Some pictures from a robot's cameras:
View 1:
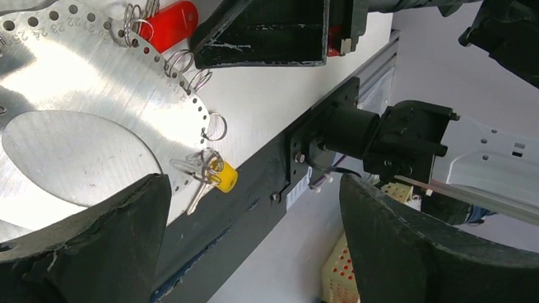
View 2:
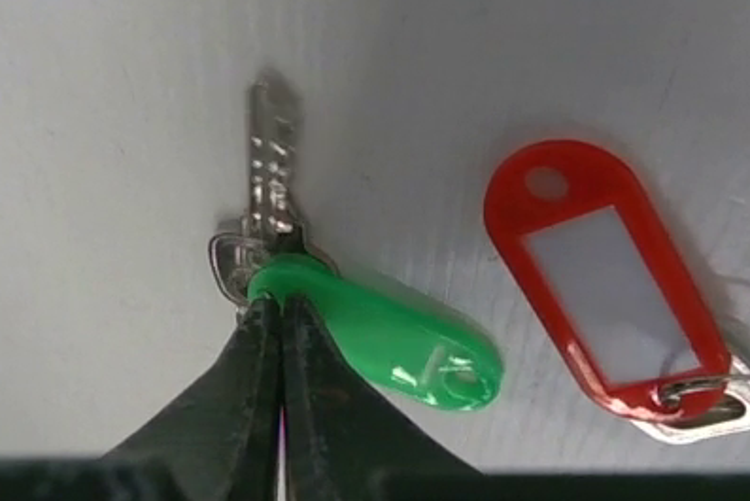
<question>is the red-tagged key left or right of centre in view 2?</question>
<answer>Right.</answer>
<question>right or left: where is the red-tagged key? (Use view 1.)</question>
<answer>Left.</answer>
